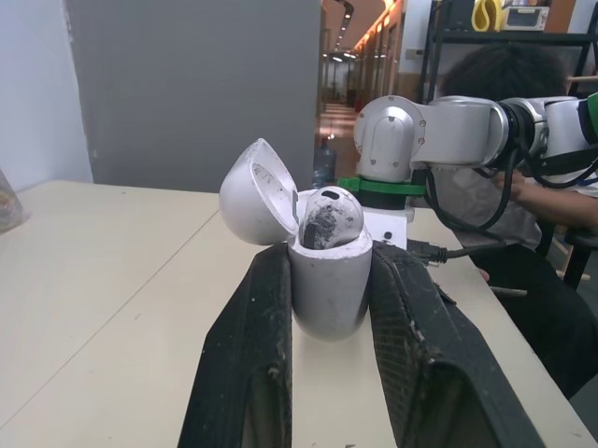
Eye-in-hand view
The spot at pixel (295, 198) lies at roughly 10 centimeters from the camera.
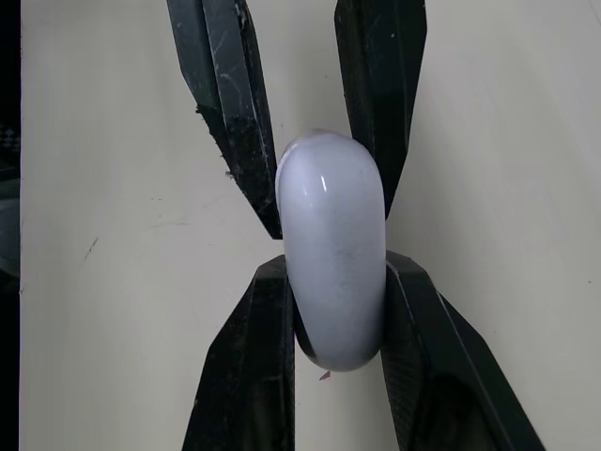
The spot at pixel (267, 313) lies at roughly 7 centimeters from the camera.
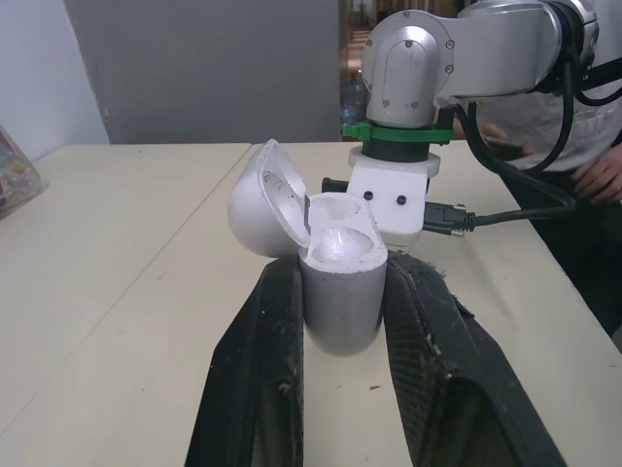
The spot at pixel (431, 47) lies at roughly 22 centimeters from the camera.
